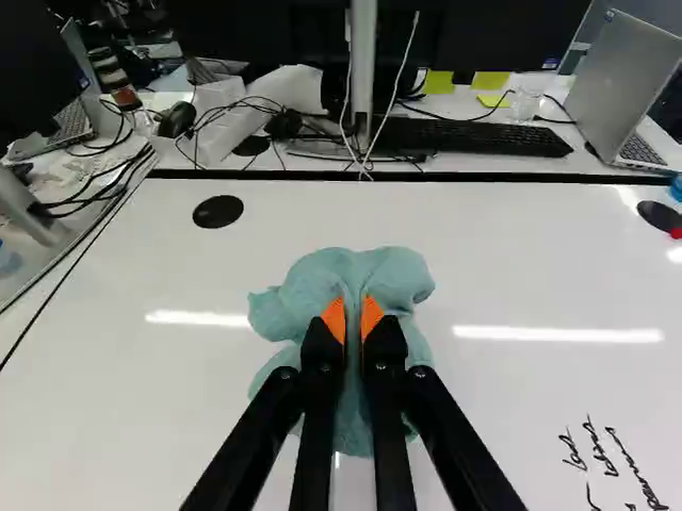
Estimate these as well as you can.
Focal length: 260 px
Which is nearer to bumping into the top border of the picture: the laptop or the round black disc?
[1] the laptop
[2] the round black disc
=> 1
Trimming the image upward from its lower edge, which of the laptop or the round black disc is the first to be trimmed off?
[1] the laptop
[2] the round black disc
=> 2
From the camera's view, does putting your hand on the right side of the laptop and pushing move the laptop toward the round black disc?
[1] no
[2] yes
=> 2
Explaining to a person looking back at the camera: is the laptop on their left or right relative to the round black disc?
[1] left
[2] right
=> 1
